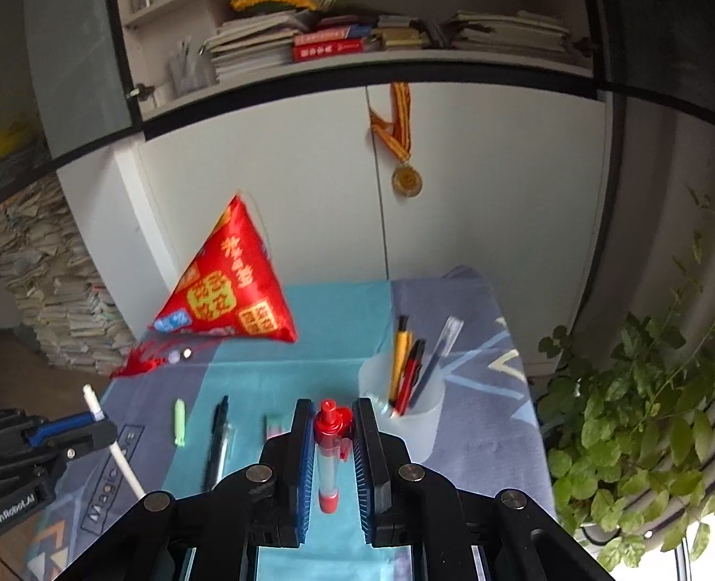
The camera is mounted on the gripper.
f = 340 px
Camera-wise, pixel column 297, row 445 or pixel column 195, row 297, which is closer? pixel column 297, row 445
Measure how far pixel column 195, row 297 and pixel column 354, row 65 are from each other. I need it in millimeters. 503
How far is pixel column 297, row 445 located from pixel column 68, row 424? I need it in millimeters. 166
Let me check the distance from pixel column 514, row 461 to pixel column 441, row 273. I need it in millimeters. 540
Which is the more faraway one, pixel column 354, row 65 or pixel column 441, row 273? pixel column 441, row 273
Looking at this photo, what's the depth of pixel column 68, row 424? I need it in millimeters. 133
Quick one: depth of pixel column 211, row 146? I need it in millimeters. 616
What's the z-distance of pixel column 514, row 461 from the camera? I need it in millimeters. 273
